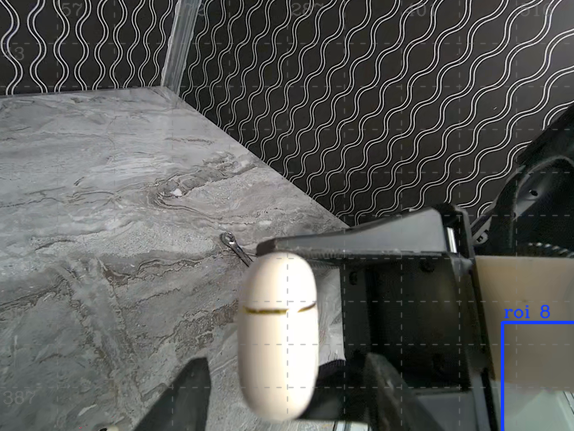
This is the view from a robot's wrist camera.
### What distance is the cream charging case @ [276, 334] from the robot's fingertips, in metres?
Roughly 0.019 m.

